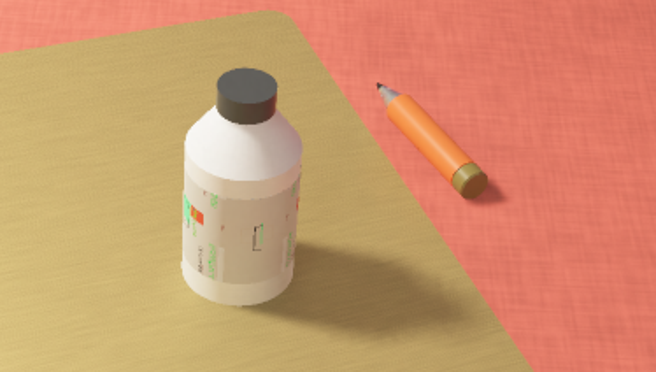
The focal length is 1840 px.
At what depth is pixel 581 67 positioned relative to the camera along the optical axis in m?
1.148

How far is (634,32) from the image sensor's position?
118.4 cm

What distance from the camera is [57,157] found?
1.041 meters

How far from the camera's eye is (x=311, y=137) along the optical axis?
1072mm

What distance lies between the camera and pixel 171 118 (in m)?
1.077

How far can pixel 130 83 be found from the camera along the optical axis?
1101 millimetres

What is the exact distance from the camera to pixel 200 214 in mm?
926

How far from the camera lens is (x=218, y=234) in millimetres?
927
